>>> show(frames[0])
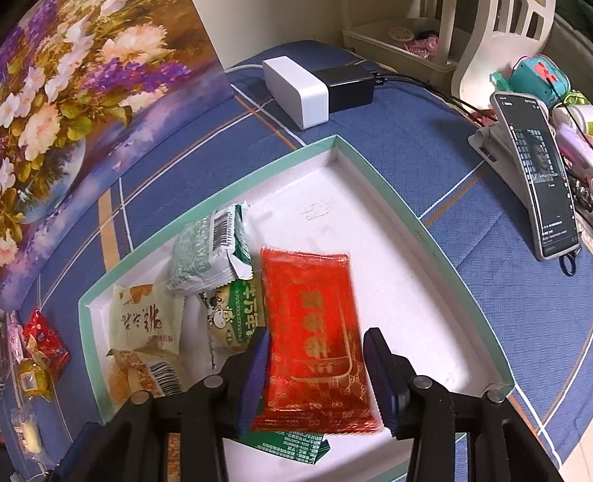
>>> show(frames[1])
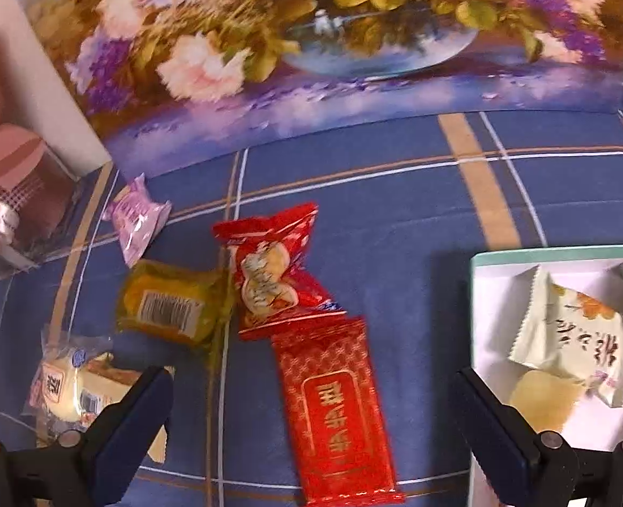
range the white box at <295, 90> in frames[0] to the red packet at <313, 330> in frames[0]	8.3 in
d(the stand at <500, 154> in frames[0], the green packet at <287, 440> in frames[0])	12.5 in
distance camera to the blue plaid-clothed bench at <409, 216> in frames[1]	9.3 in
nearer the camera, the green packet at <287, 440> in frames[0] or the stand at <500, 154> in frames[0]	the green packet
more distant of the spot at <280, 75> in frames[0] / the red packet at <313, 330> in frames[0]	the spot at <280, 75> in frames[0]
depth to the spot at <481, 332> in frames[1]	7.0 in
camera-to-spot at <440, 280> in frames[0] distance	6.0 in
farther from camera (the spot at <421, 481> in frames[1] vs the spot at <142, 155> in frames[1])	the spot at <142, 155> in frames[1]
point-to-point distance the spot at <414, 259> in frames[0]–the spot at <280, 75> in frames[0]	8.8 in
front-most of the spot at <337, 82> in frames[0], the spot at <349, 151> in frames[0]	the spot at <349, 151> in frames[0]
